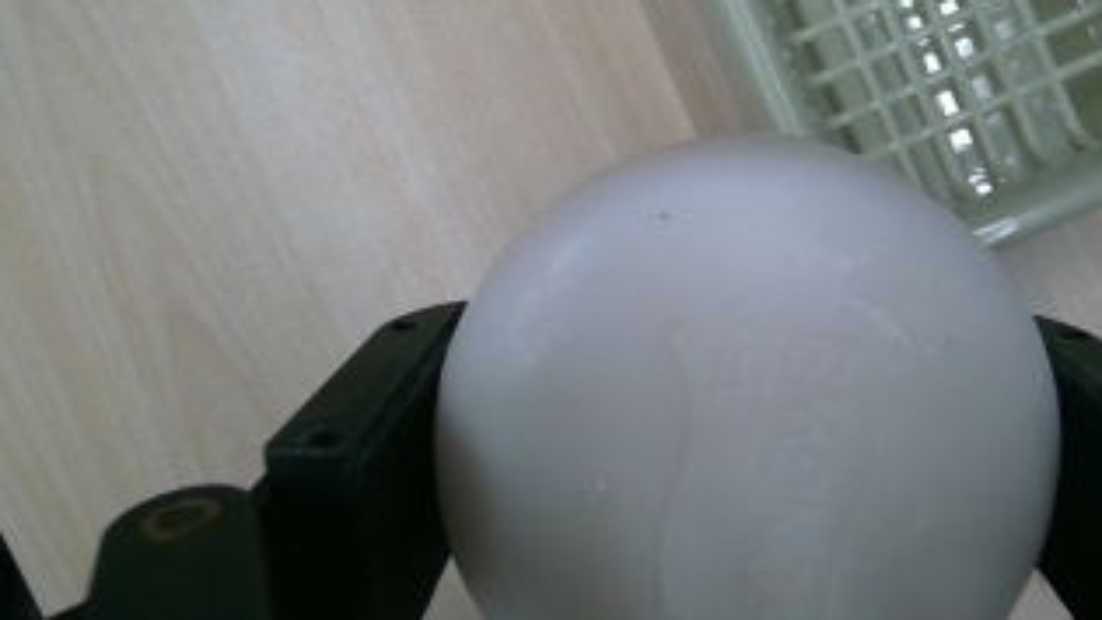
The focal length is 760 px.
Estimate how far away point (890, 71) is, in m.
0.169
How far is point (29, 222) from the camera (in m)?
0.190
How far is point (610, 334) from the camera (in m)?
0.068
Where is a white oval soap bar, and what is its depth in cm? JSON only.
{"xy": [746, 432], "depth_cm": 6.6}
